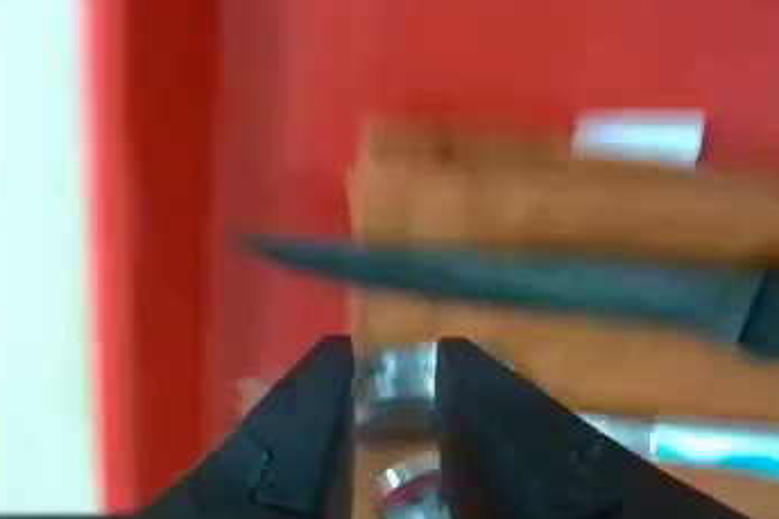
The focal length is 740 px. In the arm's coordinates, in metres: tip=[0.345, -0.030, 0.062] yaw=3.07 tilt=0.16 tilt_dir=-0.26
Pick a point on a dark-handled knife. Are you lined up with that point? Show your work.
Dark-handled knife: pixel (517, 284)
Going straight down, the gripper lands at: (422, 273)
Gap right in the image ≈ 0.019 m
Gap up in the image ≈ -0.001 m
Image right, in the arm's axes = (cos(yaw), sin(yaw)) = (cos(3.07), sin(3.07)) = (-0.997, 0.072)
Image up, in the arm's axes = (-sin(yaw), cos(yaw)) = (-0.072, -0.997)
Move = gap right * image right + gap up * image up = 0.019 * (-0.997, 0.072) + (-0.001) * (-0.072, -0.997) = (-0.019, 0.002) m
New position = tip + move = (0.345, -0.030) + (-0.019, 0.002) = (0.326, -0.028) m
Distance to move = sqrt((-0.019)^2 + 0.002^2) = 0.019 m
Lined up (within 0.02 m)? 0.019 < 0.02, so yes
